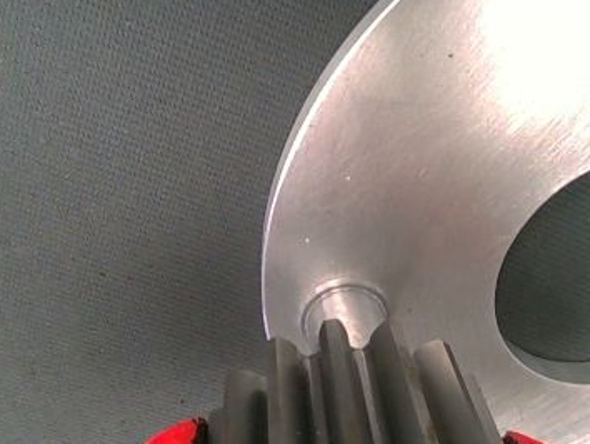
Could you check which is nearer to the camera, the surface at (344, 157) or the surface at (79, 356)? the surface at (344, 157)
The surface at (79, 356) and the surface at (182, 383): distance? approximately 2.1 centimetres
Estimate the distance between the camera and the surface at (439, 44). approximately 9.9 centimetres
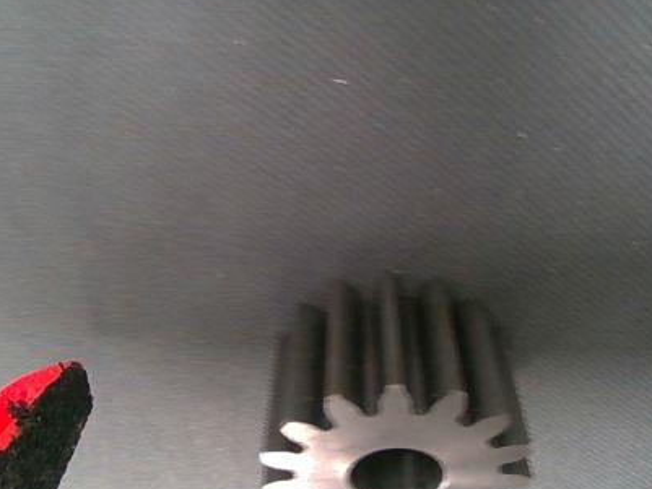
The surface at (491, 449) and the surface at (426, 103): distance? approximately 5.0 centimetres
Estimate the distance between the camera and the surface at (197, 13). approximately 8.0 centimetres
